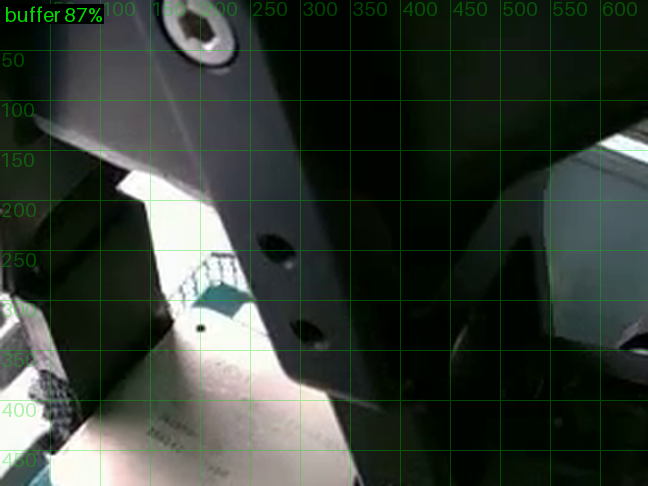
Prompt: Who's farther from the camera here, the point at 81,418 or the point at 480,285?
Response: the point at 81,418

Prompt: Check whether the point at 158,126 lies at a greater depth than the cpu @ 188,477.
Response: no

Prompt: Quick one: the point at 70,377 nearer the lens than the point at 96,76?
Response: no

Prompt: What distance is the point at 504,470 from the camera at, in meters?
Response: approximately 0.110 meters

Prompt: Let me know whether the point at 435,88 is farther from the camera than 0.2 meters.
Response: no

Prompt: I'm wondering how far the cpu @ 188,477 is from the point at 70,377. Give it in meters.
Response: approximately 0.025 meters

